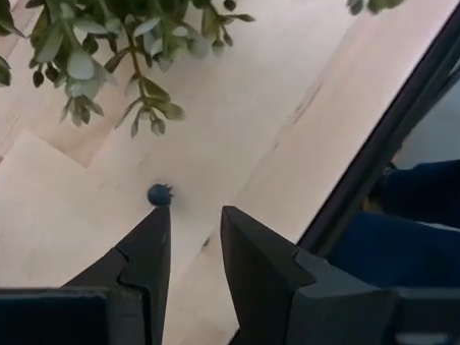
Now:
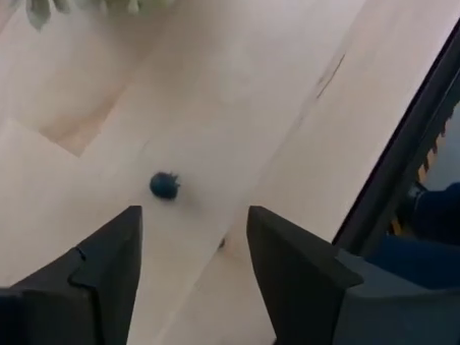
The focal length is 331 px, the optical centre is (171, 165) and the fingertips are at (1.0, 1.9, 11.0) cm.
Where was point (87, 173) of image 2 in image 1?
[93, 182]
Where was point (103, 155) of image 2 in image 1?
[107, 167]
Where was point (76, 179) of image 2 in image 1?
[84, 187]
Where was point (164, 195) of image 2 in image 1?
[159, 204]
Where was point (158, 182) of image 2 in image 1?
[154, 192]
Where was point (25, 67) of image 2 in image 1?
[36, 85]
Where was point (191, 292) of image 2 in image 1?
[179, 286]
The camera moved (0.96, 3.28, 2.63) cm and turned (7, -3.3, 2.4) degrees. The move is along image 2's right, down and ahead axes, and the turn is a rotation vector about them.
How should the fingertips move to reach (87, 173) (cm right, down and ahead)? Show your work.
Match in image 1: (93, 182)
Lens distortion: small
With the camera's turn undone = (93, 182) rotated by (-7, 3.3, -2.4) degrees = (114, 225)
Shift in y = 225 - 173 = 52 px
Pixels from centre = 225 - 165 = 60 px
Depth = (focal length × move down - pixels from centre × move ahead) / shift = (331 × 3.28 - 60 × 2.63) / 52 = (1085.68 - 157.8) / 52 = 927.88 / 52 = 17.8 cm
Right of the camera = (x - centre x) × depth / focal length = (87 - 171) × 17.8 / 331 = -4.5 cm
Down from the camera = (y - centre y) × depth / focal length = (173 - 165) × 17.8 / 331 = 0.4 cm
Offset = (right, down, depth) - fingertips = (-4.5, 0.4, 17.8) - (1.0, 1.9, 11.0) = (-5.5, -1.5, 6.8) cm
Between the fingers? no
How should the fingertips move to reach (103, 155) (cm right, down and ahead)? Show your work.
Match in image 1: (107, 167)
Lens distortion: small
With the camera's turn undone = (107, 167) rotated by (-7, 3.3, -2.4) degrees = (127, 210)
Shift in y = 210 - 155 = 55 px
Pixels from centre = 210 - 165 = 45 px
Depth = (focal length × move down - pixels from centre × move ahead) / shift = (331 × 3.28 - 45 × 2.63) / 55 = (1085.68 - 118.35) / 55 = 967.33 / 55 = 17.6 cm
Right of the camera = (x - centre x) × depth / focal length = (103 - 171) × 17.6 / 331 = -3.6 cm
Down from the camera = (y - centre y) × depth / focal length = (155 - 165) × 17.6 / 331 = -0.5 cm
Offset = (right, down, depth) - fingertips = (-3.6, -0.5, 17.6) - (1.0, 1.9, 11.0) = (-4.6, -2.4, 6.6) cm
Between the fingers? no
